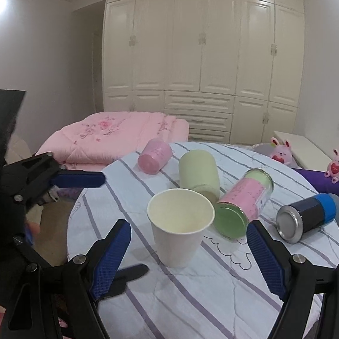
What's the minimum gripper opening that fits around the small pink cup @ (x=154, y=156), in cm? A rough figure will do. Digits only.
6
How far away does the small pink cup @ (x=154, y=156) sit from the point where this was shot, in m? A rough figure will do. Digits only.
0.40
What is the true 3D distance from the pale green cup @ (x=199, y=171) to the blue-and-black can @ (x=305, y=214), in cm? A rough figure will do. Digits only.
19
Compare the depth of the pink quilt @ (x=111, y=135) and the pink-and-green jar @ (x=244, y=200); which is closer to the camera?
pink-and-green jar
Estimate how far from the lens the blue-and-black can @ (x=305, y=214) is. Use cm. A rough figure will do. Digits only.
23
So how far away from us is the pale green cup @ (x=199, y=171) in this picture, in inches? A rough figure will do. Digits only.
13
